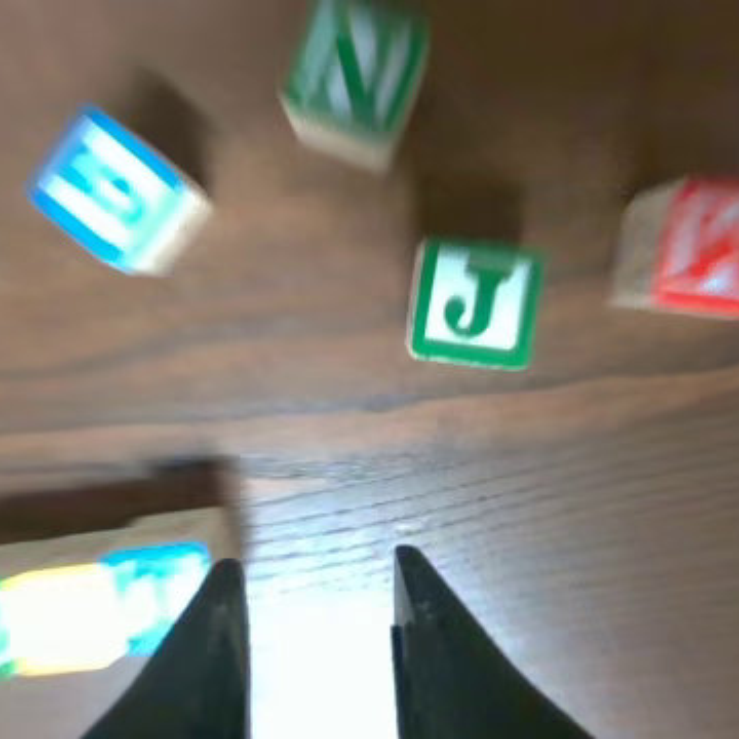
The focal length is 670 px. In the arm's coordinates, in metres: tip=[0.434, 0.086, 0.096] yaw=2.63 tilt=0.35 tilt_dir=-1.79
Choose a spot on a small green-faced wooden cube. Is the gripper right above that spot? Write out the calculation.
Small green-faced wooden cube: pixel (358, 68)
Spot straight below the gripper: (338, 450)
Gap right in the image ≈ 0.005 m
Gap up in the image ≈ 0.101 m
Image right, in the arm's axes = (cos(yaw), sin(yaw)) = (cos(2.63), sin(2.63)) = (-0.872, 0.490)
Image up, in the arm's axes = (-sin(yaw), cos(yaw)) = (-0.490, -0.872)
Move = gap right · image right + gap up · image up = 0.005 · (-0.872, 0.490) + 0.101 · (-0.490, -0.872) = (-0.054, -0.086) m
New position = tip + move = (0.434, 0.086) + (-0.054, -0.086) = (0.380, 0.000) m
Distance to move = √((-0.054)² + (-0.086)²) = 0.102 m
Lined up (within 0.02 m)? 0.102 ≥ 0.02, so no
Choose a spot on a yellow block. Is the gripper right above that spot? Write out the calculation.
Yellow block: pixel (62, 612)
Spot straight below the gripper: (338, 450)
Gap right in the image ≈ -0.075 m
Gap up in the image ≈ -0.042 m
Image right, in the arm's axes = (cos(yaw), sin(yaw)) = (cos(2.63), sin(2.63)) = (-0.872, 0.490)
Image up, in the arm's axes = (-sin(yaw), cos(yaw)) = (-0.490, -0.872)
Move = gap right · image right + gap up · image up = -0.075 · (-0.872, 0.490) + (-0.042) · (-0.490, -0.872) = (0.086, 0.000) m
New position = tip + move = (0.434, 0.086) + (0.086, 0.000) = (0.520, 0.086) m
Distance to move = √(0.086² + 0.000²) = 0.086 m
Lined up (within 0.02 m)? 0.086 ≥ 0.02, so no
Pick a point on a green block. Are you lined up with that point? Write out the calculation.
Green block: pixel (477, 286)
Spot straight below the gripper: (338, 450)
Gap right in the image ≈ 0.035 m
Gap up in the image ≈ 0.048 m
Image right, in the arm's axes = (cos(yaw), sin(yaw)) = (cos(2.63), sin(2.63)) = (-0.872, 0.490)
Image up, in the arm's axes = (-sin(yaw), cos(yaw)) = (-0.490, -0.872)
Move = gap right · image right + gap up · image up = 0.035 · (-0.872, 0.490) + 0.048 · (-0.490, -0.872) = (-0.054, -0.025) m
New position = tip + move = (0.434, 0.086) + (-0.054, -0.025) = (0.380, 0.061) m
Distance to move = √((-0.054)² + (-0.025)²) = 0.060 m
Lined up (within 0.02 m)? 0.060 ≥ 0.02, so no
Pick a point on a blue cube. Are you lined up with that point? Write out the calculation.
Blue cube: pixel (115, 196)
Spot straight below the gripper: (338, 450)
Gap right in the image ≈ -0.056 m
Gap up in the image ≈ 0.071 m
Image right, in the arm's axes = (cos(yaw), sin(yaw)) = (cos(2.63), sin(2.63)) = (-0.872, 0.490)
Image up, in the arm's axes = (-sin(yaw), cos(yaw)) = (-0.490, -0.872)
Move = gap right · image right + gap up · image up = -0.056 · (-0.872, 0.490) + 0.071 · (-0.490, -0.872) = (0.014, -0.089) m
New position = tip + move = (0.434, 0.086) + (0.014, -0.089) = (0.448, -0.003) m
Distance to move = √(0.014² + (-0.089)²) = 0.090 m
Lined up (within 0.02 m)? 0.090 ≥ 0.02, so no
